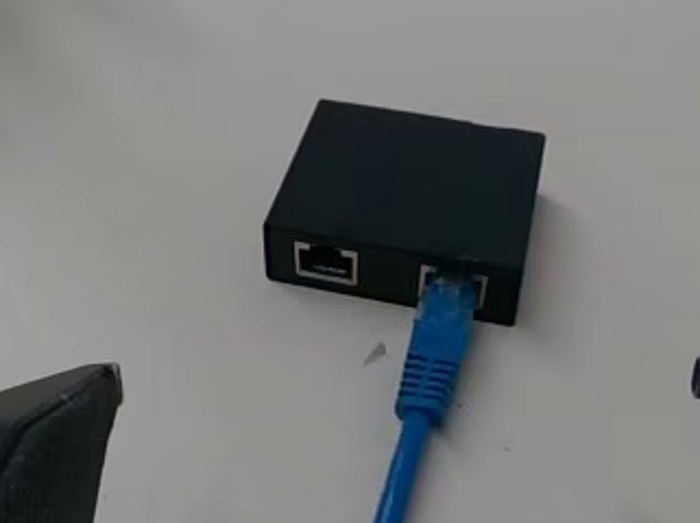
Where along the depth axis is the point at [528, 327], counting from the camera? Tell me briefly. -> Approximately 7.2 inches.
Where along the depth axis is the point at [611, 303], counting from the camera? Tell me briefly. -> Approximately 7.4 inches.
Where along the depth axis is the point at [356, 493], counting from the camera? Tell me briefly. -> Approximately 6.1 inches.
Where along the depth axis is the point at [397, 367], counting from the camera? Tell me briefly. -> Approximately 6.9 inches.
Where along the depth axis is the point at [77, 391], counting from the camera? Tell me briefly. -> Approximately 3.4 inches.
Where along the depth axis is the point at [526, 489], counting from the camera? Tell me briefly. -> Approximately 6.1 inches.
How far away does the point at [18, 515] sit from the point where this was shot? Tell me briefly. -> About 2.7 inches.
